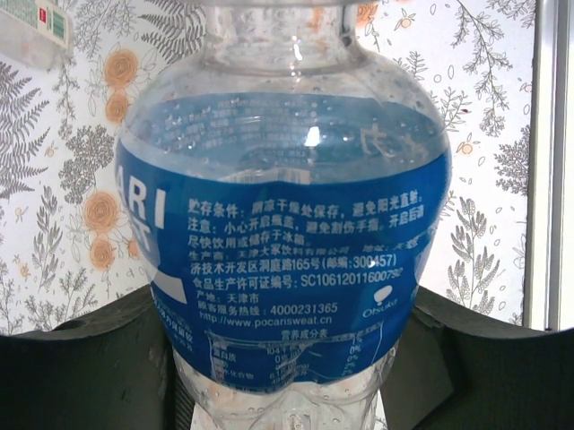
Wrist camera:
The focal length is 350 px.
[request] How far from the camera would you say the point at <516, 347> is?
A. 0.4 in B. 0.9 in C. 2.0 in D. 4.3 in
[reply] C
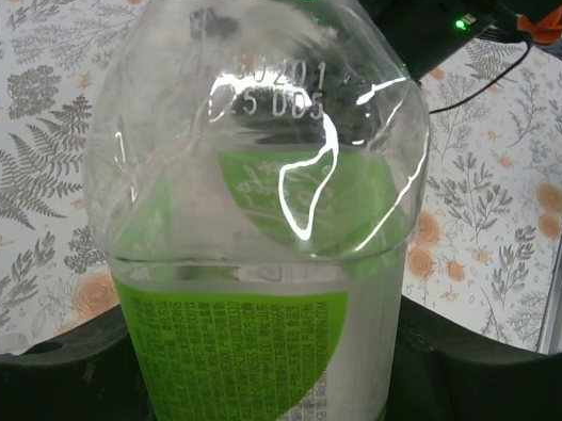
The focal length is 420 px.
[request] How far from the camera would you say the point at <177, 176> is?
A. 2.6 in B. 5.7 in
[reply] A
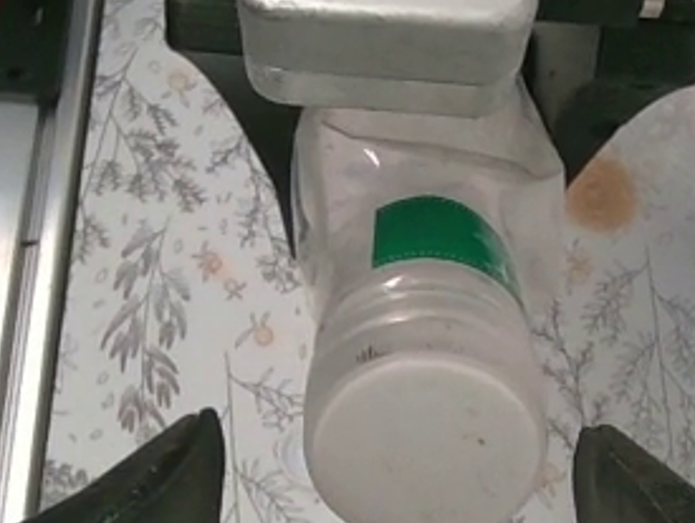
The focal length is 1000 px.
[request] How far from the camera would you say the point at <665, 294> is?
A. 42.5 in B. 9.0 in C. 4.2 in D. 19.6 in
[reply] D
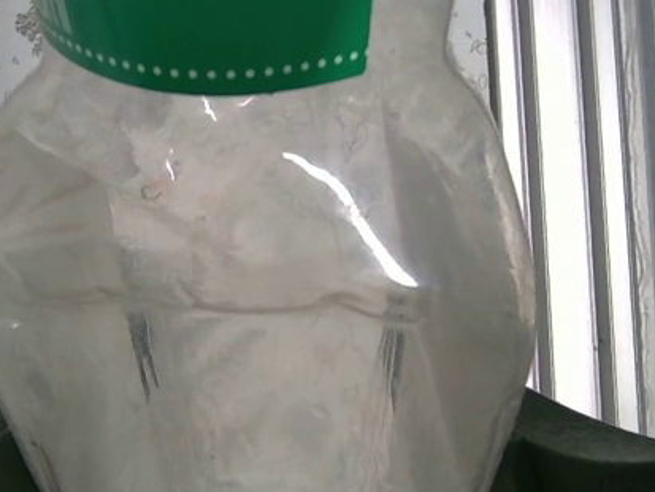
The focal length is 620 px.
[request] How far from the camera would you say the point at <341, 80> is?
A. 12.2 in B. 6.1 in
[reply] A
